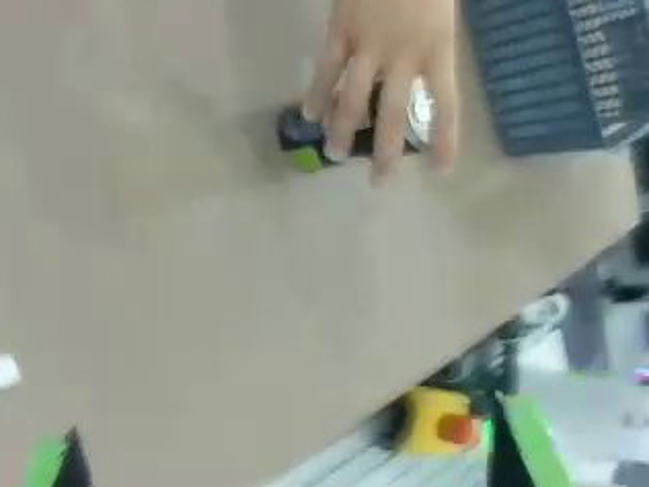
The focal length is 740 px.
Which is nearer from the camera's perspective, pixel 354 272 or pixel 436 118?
pixel 436 118

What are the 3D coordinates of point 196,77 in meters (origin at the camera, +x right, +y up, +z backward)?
(-0.093, 0.121, -0.529)

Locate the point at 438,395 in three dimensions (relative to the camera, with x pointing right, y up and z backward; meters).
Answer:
(0.132, -0.174, -0.839)

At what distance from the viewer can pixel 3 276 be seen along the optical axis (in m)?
0.43

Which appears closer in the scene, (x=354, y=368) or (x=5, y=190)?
(x=5, y=190)

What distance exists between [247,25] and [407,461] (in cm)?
55.3

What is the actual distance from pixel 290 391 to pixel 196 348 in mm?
96

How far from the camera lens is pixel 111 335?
0.48m

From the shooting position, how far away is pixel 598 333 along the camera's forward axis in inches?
111.67

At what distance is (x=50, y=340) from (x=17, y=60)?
0.18 meters

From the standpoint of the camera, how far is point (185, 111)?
20.58 inches

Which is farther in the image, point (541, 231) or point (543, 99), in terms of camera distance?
point (541, 231)

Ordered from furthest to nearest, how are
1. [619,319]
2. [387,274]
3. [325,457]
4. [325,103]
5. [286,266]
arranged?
[619,319] > [325,457] > [387,274] > [286,266] > [325,103]

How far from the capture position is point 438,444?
82.3 cm

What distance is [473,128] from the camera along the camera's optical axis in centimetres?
75.2

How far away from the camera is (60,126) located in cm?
45.7

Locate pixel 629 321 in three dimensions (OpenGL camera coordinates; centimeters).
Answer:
(120.5, -31.5, -277.7)

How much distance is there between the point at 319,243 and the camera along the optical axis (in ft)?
1.98

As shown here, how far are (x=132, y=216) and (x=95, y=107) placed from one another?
7.8 centimetres

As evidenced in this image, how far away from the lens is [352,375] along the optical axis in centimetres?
62.5

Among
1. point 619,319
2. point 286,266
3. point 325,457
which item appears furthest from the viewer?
point 619,319

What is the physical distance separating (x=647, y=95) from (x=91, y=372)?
0.71 meters

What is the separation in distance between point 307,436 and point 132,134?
10.80 inches
